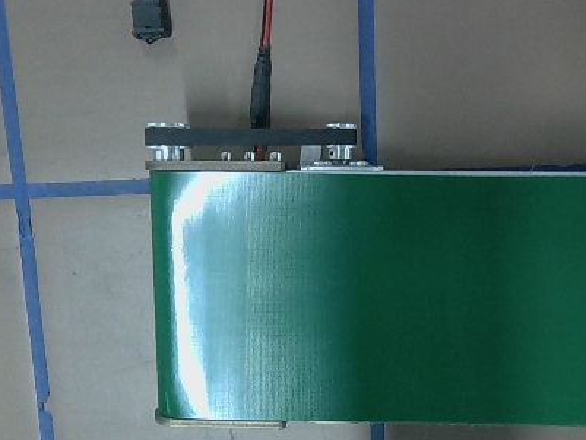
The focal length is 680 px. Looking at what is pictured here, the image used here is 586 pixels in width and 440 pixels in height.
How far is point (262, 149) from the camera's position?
0.404 m

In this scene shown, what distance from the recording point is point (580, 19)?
0.436 metres

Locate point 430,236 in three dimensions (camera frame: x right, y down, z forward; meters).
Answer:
(0.078, 0.009, 0.385)

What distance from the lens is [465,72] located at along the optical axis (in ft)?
1.457

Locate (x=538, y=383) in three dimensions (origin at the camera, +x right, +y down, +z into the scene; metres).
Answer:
(0.143, 0.095, 0.386)

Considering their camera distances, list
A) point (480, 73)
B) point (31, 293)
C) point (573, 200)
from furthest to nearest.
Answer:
point (31, 293)
point (480, 73)
point (573, 200)

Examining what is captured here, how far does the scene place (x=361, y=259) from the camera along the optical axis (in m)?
0.388

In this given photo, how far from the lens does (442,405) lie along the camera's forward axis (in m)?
0.391

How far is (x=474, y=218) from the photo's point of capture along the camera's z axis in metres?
0.382

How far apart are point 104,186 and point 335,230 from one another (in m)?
0.174

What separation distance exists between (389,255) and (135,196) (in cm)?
18.5

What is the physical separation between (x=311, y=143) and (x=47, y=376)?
25.7cm

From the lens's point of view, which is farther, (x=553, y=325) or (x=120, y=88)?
(x=120, y=88)

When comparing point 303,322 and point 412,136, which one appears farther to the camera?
point 412,136

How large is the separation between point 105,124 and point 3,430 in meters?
0.236

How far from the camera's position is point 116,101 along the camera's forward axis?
460 millimetres

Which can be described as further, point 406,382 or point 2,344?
point 2,344

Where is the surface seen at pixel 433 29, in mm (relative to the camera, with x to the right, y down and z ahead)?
(90, -122, 443)

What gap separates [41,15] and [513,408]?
1.271ft

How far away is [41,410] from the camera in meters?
0.490

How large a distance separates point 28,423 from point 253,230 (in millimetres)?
244

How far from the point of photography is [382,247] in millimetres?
387

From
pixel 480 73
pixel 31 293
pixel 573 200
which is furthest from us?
pixel 31 293
